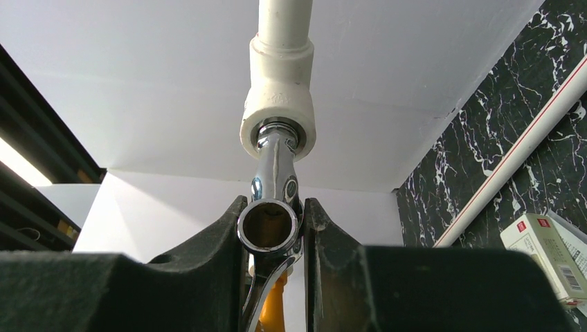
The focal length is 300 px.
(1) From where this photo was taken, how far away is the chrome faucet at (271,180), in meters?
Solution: around 0.124m
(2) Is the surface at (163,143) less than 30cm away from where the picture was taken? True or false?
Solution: false
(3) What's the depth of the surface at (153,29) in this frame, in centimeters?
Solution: around 55.4cm
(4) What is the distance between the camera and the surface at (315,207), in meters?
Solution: around 0.130m
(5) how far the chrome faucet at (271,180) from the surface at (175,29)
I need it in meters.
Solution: around 0.547m
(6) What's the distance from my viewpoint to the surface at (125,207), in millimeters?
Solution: around 914mm
